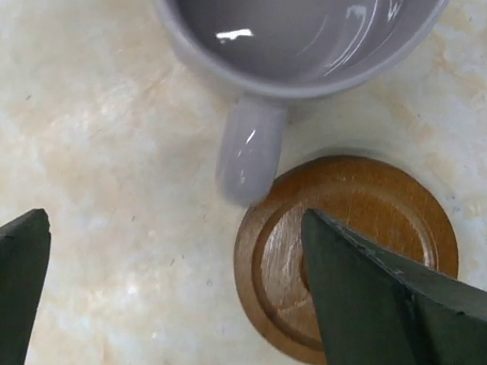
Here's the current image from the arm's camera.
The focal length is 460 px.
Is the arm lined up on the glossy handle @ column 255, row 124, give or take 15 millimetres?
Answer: No
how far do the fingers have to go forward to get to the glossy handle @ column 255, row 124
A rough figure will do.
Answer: 19 millimetres along the approach axis.
